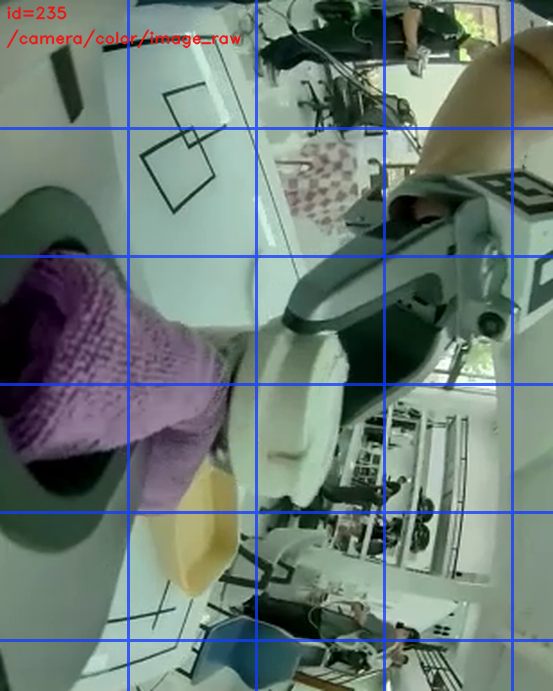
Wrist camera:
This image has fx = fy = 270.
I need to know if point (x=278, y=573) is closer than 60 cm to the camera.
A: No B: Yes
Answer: A: No
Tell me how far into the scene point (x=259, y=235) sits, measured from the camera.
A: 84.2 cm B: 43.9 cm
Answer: B: 43.9 cm
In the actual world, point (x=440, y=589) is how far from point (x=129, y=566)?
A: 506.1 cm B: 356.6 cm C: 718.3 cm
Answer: B: 356.6 cm
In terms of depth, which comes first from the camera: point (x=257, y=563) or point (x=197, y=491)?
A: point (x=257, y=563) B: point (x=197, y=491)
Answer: B: point (x=197, y=491)
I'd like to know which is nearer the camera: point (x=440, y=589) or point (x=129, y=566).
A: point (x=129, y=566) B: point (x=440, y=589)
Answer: A: point (x=129, y=566)
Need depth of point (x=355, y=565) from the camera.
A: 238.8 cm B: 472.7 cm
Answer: A: 238.8 cm
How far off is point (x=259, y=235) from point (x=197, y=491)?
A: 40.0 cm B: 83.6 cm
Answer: A: 40.0 cm
